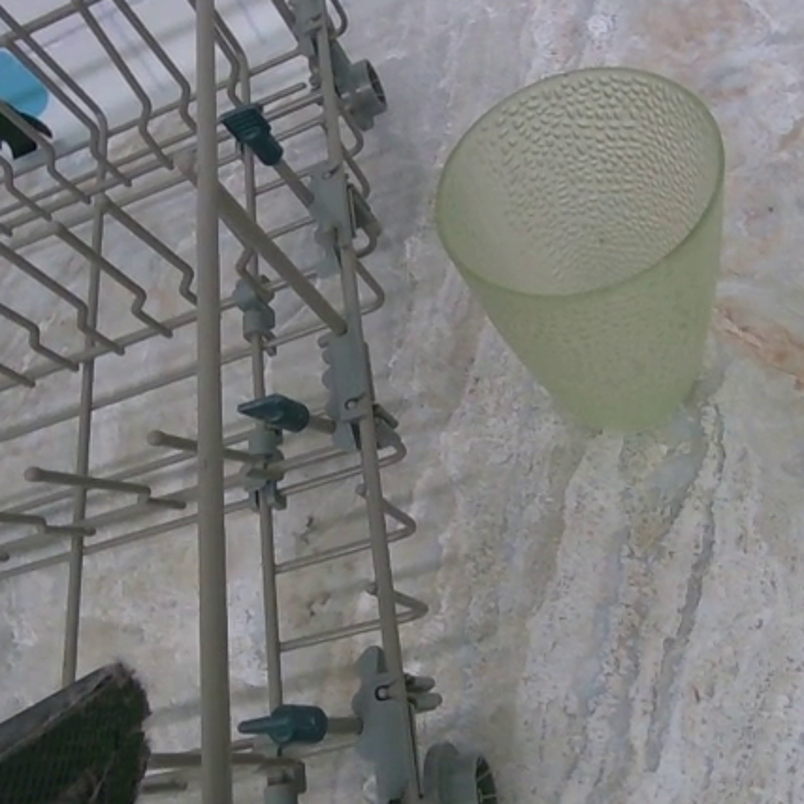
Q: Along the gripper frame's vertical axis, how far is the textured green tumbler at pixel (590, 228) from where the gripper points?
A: 2.4cm up
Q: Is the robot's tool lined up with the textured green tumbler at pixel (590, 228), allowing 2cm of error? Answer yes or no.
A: no
